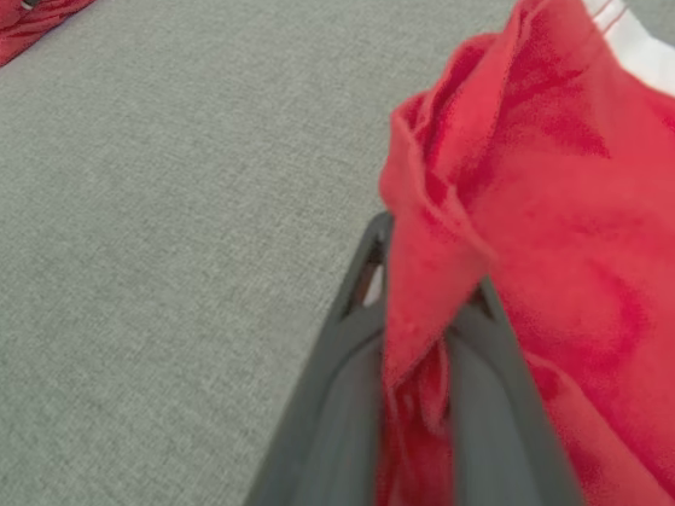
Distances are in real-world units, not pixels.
### Can you estimate how far pixel <261, 93> is from pixel <326, 137>? No need to be exact.
About 51 millimetres.

### From the camera, how far is pixel <326, 137>? No need to be exact.
That's 238 millimetres.

### Is pixel <620, 289> nearer than 110 millimetres to the camera or not? True or false?
False.

### I want to know how far pixel <374, 127> is from the camera. No need to be exact.
The camera is 231 millimetres from pixel <374, 127>.

### camera to pixel <301, 164> distance pls
No need to be exact.
The depth is 234 millimetres.

### Distance of pixel <312, 253> from camera < 100 millimetres? True or false?
False.

### From pixel <301, 164>, how far is pixel <312, 253>? No need to be exact.
Around 45 millimetres, point to point.

### How much is the distance from pixel <620, 289> to pixel <374, 127>? No need to be exact.
Close to 123 millimetres.

